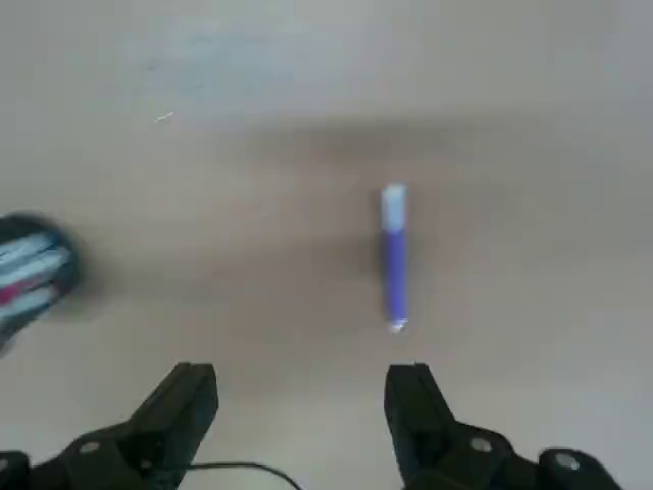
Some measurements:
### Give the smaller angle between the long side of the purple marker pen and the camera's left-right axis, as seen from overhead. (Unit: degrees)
about 85 deg

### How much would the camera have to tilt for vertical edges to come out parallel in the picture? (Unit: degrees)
about 68 deg

